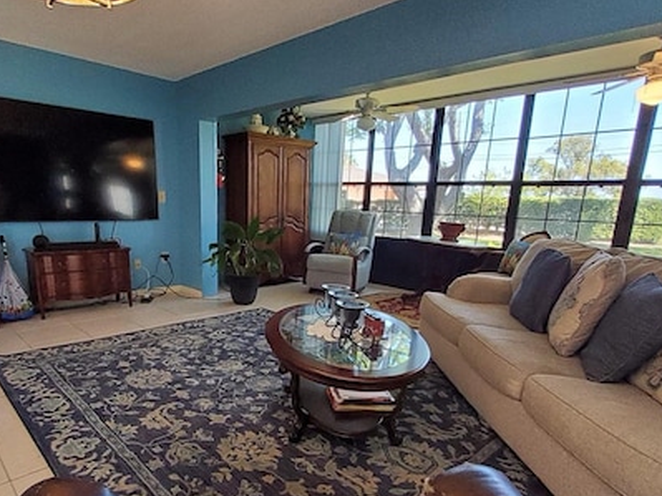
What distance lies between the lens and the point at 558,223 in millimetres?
4663

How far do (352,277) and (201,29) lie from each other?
2.78m

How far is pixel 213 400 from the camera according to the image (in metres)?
2.16

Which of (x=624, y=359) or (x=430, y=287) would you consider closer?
(x=624, y=359)

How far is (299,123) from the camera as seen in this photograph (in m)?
5.44

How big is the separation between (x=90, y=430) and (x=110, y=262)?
2301mm

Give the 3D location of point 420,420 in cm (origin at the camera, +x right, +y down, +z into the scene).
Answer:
(45, 91, 216)

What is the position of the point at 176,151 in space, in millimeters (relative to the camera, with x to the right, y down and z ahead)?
(-1767, -1064, 4612)

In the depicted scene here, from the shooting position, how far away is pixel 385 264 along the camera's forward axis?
18.2 feet

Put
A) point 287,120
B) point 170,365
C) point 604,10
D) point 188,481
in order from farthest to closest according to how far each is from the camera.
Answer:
1. point 287,120
2. point 170,365
3. point 604,10
4. point 188,481

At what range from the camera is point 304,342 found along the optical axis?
79.0 inches

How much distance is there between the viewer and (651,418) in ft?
4.77

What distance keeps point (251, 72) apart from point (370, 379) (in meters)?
3.02

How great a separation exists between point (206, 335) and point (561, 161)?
12.8 ft

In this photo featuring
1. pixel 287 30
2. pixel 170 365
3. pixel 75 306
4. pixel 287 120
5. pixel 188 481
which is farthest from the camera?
pixel 287 120

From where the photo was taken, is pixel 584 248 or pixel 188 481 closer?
pixel 188 481

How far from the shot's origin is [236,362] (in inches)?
106

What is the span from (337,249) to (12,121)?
11.2 feet

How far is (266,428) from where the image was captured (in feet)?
6.36

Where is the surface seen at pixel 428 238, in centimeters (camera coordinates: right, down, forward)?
(114, -9, 528)

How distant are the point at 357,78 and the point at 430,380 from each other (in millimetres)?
2062

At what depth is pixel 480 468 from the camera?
97 cm

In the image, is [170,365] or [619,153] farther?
[619,153]
